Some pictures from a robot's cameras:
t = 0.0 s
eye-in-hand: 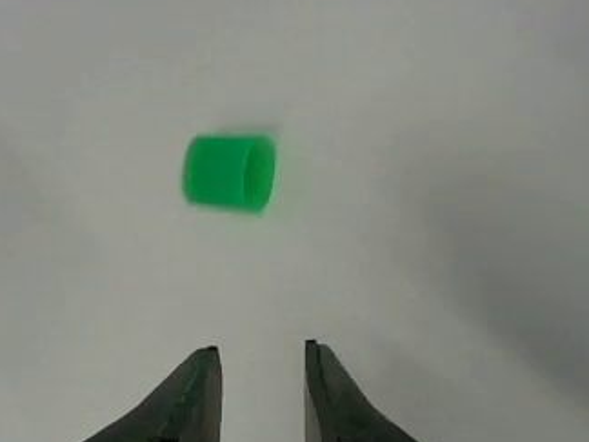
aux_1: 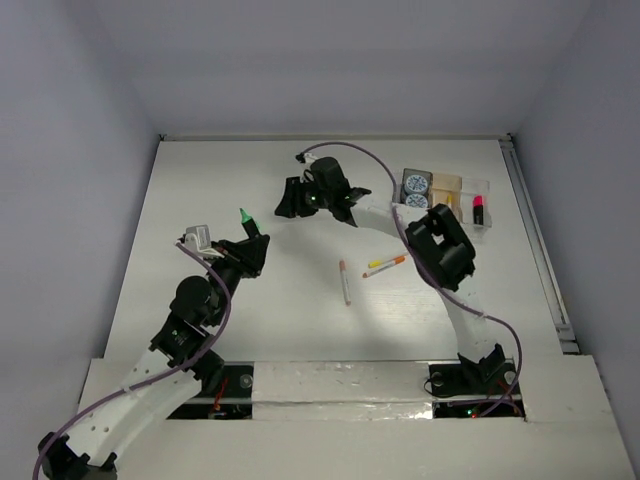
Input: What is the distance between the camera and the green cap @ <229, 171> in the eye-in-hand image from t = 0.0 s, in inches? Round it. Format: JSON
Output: {"value_in": 10}
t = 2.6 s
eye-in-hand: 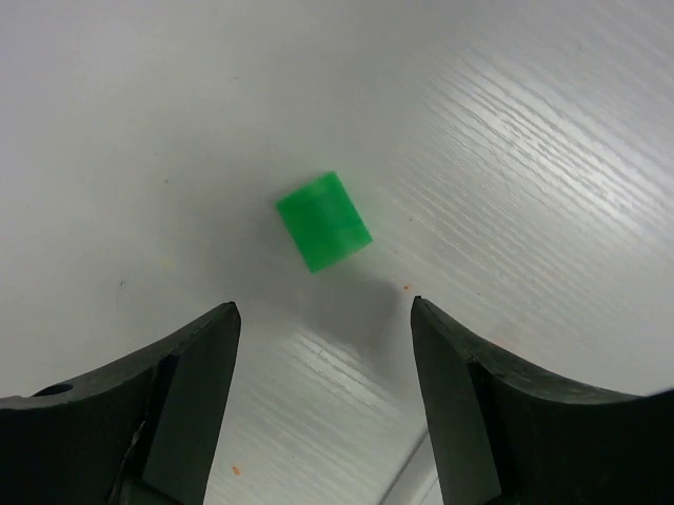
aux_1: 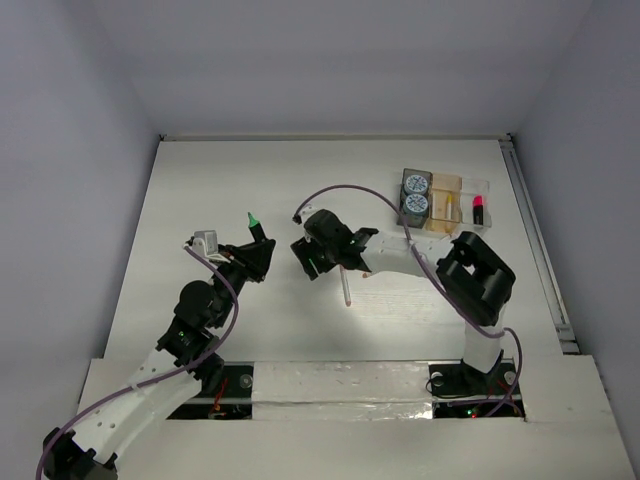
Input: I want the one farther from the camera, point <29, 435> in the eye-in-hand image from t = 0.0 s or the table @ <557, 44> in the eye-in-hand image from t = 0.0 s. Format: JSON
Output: {"value": "point <29, 435> in the eye-in-hand image from t = 0.0 s"}
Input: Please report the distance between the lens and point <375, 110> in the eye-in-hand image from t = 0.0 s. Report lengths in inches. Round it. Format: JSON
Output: {"value_in": 9}
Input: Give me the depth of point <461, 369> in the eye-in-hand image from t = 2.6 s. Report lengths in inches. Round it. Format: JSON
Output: {"value_in": 3}
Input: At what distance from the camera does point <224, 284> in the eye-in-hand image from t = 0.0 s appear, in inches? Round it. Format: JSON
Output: {"value_in": 10}
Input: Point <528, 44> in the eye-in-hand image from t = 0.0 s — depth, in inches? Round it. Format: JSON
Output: {"value_in": 8}
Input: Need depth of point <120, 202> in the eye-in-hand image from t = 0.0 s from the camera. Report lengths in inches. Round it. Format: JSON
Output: {"value_in": 12}
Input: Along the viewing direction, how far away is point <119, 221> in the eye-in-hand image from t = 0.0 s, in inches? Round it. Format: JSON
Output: {"value_in": 12}
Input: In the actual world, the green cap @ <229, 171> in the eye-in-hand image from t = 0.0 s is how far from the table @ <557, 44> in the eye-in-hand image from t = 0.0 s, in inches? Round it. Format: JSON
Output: {"value_in": 4}
